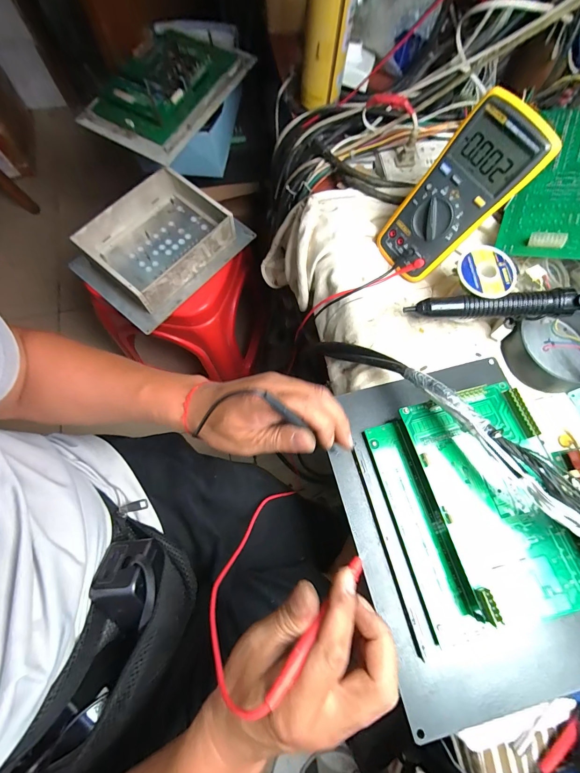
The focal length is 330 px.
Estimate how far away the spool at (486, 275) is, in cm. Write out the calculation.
Edge pixels: (456, 272), (517, 272)
Real size: about 6.8 cm
Size in pixels = 517 - 456 = 61 px
Depth = focal length * real size / size in pixels = 330 * 6.8 / 61 = 36.8 cm
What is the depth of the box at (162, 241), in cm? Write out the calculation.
Edge pixels: (105, 299), (213, 199)
Real size: about 29.3 cm
Size in pixels = sqrt((213 - 105)^2 + (299 - 199)^2) = 147 px
Depth = focal length * real size / size in pixels = 330 * 29.3 / 147 = 65.8 cm
